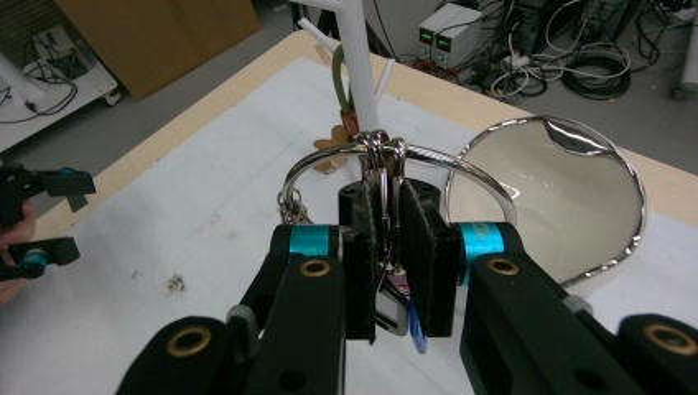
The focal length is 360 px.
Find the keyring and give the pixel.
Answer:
(387, 165)

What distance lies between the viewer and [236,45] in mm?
1829

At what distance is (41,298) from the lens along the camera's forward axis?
37.9 centimetres

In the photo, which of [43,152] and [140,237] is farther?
[43,152]

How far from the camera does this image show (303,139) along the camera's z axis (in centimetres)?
44.8

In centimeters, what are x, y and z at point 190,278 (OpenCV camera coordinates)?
(-16.1, 8.3, 36.2)

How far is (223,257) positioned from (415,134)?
0.25 metres

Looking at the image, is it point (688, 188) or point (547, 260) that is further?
point (688, 188)

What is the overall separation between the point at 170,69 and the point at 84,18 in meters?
0.37

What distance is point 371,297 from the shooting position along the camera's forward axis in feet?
0.26

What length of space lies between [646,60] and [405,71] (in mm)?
1327

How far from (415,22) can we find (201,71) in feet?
3.51

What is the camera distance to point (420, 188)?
0.11 meters

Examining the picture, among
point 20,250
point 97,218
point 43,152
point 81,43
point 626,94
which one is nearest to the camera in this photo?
point 20,250

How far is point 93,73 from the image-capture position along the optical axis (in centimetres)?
172.7

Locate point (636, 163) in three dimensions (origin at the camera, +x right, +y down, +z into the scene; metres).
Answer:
(0.300, -0.035, 0.370)

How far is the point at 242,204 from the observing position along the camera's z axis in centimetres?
40.4

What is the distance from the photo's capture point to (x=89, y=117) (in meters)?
1.67
